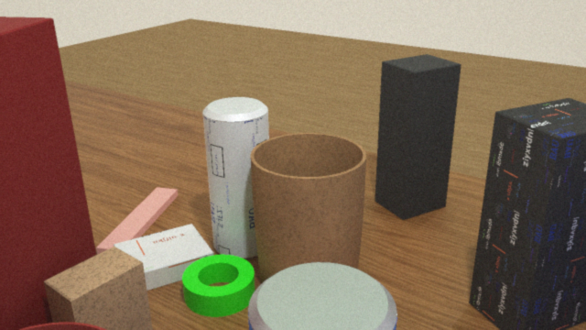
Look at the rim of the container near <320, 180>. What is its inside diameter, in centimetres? 8 centimeters.
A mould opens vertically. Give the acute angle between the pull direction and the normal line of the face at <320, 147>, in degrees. 90°.
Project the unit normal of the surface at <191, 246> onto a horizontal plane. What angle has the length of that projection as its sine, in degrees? 0°.
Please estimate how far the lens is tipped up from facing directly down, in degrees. 66°.
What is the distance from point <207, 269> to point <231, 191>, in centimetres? 7 centimeters.
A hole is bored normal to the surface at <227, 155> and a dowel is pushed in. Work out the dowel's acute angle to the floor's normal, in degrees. 90°.
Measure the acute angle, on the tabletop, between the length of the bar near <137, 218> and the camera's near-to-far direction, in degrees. 14°.
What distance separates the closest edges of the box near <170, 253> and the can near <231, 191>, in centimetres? 1 centimeter.
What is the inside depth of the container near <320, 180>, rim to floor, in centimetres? 11 centimeters.
